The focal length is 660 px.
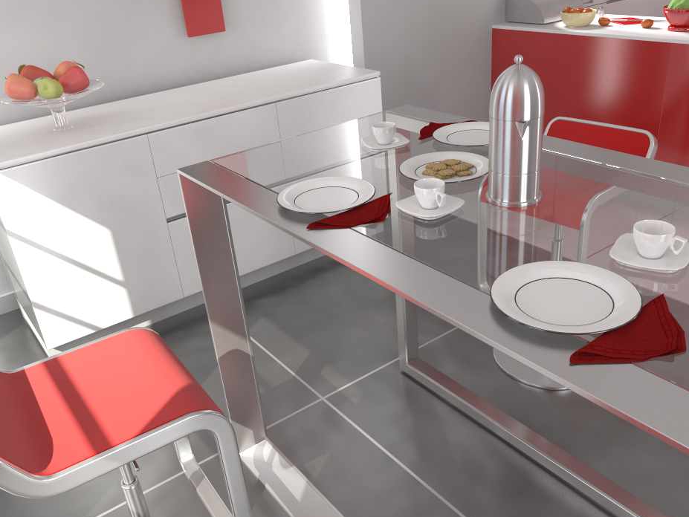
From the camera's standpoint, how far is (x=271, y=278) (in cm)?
328

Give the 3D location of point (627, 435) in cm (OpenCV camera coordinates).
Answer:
(91, 57, 211)

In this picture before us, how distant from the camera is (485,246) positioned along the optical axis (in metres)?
1.18

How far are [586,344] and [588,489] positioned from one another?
119 cm

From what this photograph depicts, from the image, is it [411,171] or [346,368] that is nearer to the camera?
[411,171]

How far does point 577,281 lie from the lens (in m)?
1.04

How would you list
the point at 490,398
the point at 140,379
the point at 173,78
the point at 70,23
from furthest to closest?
1. the point at 173,78
2. the point at 70,23
3. the point at 490,398
4. the point at 140,379

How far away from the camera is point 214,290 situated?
74.5 inches

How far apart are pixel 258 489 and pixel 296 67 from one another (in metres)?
2.25

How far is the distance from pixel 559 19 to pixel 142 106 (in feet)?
8.69

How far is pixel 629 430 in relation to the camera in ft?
7.00

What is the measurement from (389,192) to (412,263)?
34 cm

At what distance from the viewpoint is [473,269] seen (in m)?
1.11

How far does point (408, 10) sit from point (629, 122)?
4.58 feet

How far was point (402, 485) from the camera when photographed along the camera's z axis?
6.58 ft

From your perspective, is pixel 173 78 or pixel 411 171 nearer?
pixel 411 171

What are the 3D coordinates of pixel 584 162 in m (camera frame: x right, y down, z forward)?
(0.55, -0.22, 1.52)

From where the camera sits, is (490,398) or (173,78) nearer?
(490,398)

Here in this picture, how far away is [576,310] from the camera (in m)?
0.96

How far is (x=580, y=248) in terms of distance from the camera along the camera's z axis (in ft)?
3.75

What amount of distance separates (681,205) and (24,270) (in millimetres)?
2261

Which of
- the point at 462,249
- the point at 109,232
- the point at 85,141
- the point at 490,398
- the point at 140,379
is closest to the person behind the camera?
the point at 462,249

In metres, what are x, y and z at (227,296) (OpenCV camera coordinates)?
(-0.34, 0.11, 1.91)
